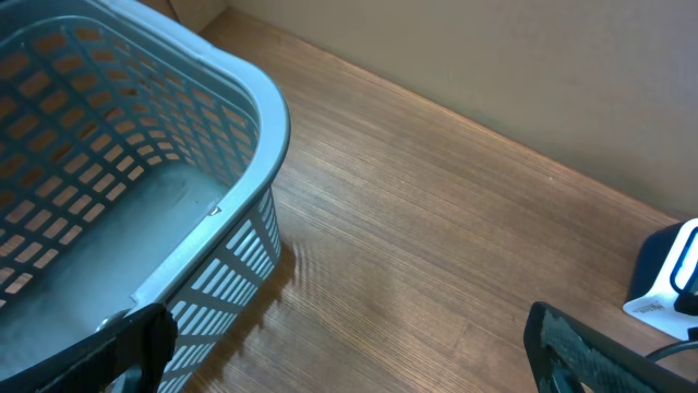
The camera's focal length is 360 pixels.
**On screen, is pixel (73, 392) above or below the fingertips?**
below

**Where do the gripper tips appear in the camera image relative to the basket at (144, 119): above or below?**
below

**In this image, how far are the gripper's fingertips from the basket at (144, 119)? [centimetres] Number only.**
42.6

